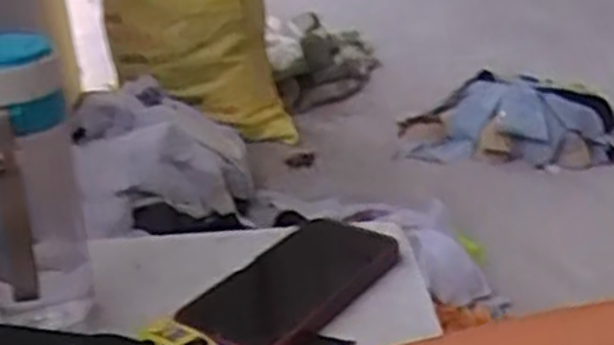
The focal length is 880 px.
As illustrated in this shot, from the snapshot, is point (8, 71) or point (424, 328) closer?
point (8, 71)

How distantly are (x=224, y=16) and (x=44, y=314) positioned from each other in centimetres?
139.1

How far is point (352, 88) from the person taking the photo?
222.1 cm

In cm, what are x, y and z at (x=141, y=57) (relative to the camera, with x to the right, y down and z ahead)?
(-34.2, -23.8, 183.8)

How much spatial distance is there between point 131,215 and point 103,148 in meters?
0.14

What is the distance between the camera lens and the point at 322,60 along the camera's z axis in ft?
7.48

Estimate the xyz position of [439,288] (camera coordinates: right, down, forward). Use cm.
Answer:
(19.5, 17.1, 128.1)

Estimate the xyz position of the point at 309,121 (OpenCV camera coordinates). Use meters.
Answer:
(0.005, -0.119, 2.055)

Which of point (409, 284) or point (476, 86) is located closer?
point (409, 284)

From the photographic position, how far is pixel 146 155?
1399mm

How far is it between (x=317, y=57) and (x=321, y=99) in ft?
0.62

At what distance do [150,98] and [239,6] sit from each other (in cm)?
35.6

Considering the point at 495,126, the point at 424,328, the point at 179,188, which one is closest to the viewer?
the point at 424,328

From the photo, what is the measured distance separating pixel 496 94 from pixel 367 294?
127.0 centimetres

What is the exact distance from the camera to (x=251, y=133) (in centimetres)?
194.5

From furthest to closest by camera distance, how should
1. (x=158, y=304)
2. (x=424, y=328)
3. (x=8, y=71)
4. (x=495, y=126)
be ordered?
1. (x=495, y=126)
2. (x=158, y=304)
3. (x=424, y=328)
4. (x=8, y=71)

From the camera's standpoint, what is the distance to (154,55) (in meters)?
1.80

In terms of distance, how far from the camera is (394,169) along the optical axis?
174.5 cm

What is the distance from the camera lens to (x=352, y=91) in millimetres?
2224

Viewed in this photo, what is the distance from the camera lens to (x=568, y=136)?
1.72m

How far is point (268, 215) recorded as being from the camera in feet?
5.36

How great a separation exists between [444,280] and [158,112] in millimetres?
606

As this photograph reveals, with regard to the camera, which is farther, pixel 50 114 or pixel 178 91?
pixel 178 91
